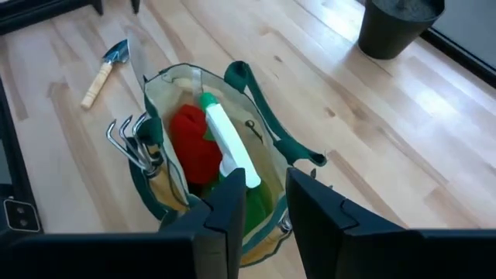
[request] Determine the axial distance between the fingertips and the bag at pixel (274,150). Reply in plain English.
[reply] Looking down the gripper's axis, the fingertips are behind the bag by 4.8 in.
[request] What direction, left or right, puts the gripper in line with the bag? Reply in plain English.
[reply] Relative to my fingers, the bag is on my right.
